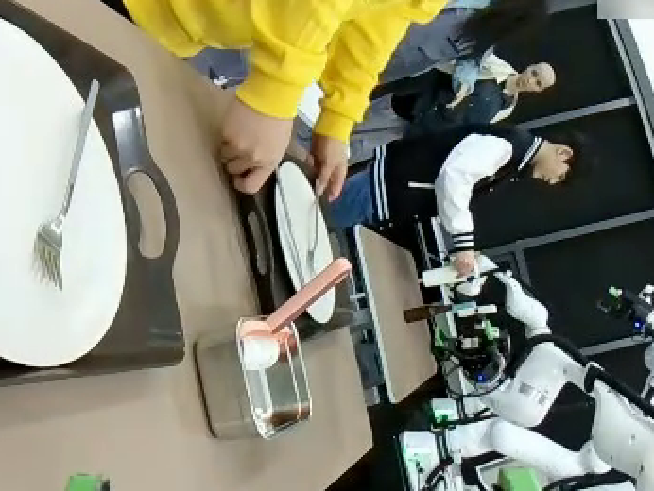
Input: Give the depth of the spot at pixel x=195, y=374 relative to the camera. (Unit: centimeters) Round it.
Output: Around 66cm.
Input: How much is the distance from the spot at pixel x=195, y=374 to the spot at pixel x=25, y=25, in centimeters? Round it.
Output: Around 37cm.
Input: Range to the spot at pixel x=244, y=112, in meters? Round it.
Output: The spot at pixel x=244, y=112 sits about 0.83m away.
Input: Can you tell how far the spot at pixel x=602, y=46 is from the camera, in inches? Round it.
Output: Roughly 181in.
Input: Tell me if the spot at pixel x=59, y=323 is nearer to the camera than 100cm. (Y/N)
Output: Y
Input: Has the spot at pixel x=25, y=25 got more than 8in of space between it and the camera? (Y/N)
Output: Y
